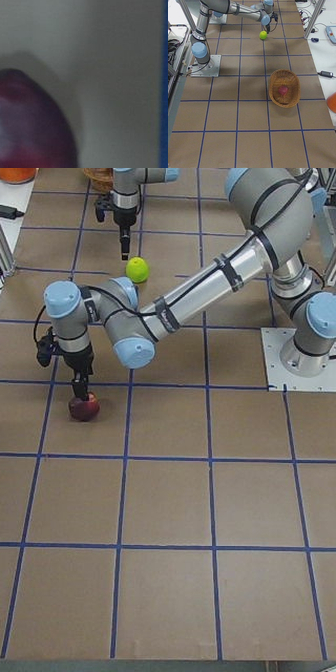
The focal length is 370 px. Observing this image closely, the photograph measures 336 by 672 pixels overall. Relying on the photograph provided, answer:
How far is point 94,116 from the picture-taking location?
23.6cm

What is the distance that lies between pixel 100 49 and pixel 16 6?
58 millimetres

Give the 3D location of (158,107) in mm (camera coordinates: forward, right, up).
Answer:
(238, 45, -14)

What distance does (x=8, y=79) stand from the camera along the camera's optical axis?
20.9 centimetres

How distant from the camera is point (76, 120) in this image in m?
0.236

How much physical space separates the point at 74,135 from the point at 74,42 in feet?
0.192

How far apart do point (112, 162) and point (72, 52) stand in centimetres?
7.5

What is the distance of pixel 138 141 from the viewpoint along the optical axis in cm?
24.0

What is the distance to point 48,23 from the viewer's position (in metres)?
0.227

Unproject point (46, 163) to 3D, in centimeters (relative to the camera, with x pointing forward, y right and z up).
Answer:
(20.3, -2.1, -4.4)

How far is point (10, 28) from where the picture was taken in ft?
0.739

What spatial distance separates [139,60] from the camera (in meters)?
0.233

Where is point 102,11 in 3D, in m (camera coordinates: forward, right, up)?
(0.228, 0.010, 0.043)

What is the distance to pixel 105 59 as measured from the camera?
0.232 m

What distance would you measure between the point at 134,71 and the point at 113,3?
43 millimetres

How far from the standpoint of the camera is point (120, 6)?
0.228m
